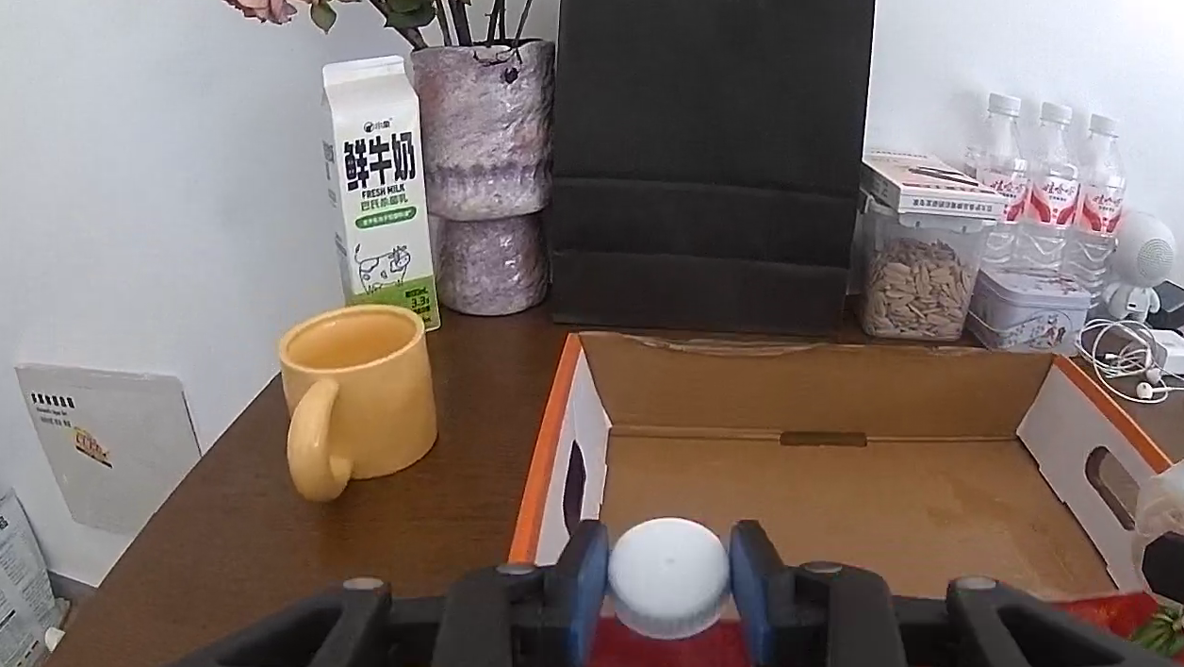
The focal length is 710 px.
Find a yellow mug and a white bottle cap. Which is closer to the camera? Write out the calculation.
Yellow mug: pixel (357, 384), depth ~ 36.8 cm
White bottle cap: pixel (666, 571), depth ~ 12.1 cm
Comparison: 12.1 < 36.8
Answer: white bottle cap
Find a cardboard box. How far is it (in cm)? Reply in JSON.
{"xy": [912, 465], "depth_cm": 43.5}
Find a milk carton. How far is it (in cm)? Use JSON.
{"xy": [373, 167], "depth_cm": 50.2}
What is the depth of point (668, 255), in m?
0.590
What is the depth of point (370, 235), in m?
0.523
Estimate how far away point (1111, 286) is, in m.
0.667
